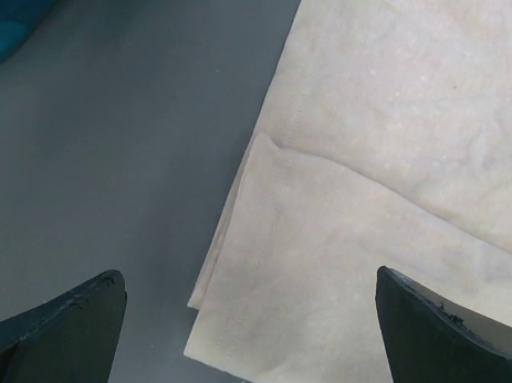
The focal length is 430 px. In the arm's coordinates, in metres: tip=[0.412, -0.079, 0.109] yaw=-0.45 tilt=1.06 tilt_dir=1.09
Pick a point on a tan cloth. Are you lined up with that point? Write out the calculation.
Tan cloth: pixel (422, 144)
Going straight down, the gripper lands at: (242, 289)
Error right in the image ≈ 0.103 m
Error up in the image ≈ 0.083 m
Image right, in the arm's axes = (cos(yaw), sin(yaw)) = (cos(-0.45), sin(-0.45)) = (0.900, -0.435)
Image up, in the arm's axes = (-sin(yaw), cos(yaw)) = (0.435, 0.900)
Move = error right × image right + error up × image up = 0.103 × (0.900, -0.435) + 0.083 × (0.435, 0.900) = (0.129, 0.030) m
Target = tip + move = (0.412, -0.079) + (0.129, 0.030) = (0.541, -0.049) m
Length of the move = √(0.129² + 0.030²) = 0.132 m
Lined up (within 0.02 m)? 0.132 ≥ 0.02, so no
